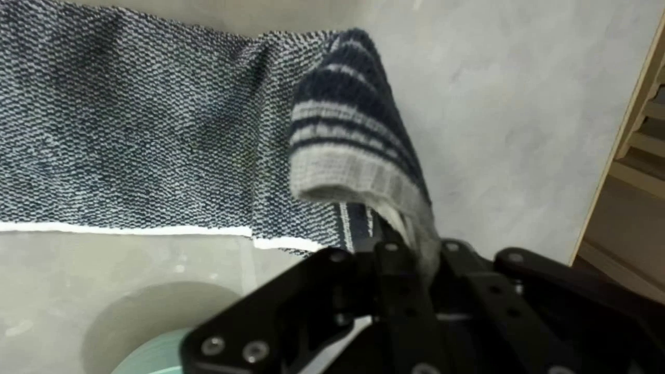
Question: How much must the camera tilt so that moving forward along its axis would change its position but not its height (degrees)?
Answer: 60

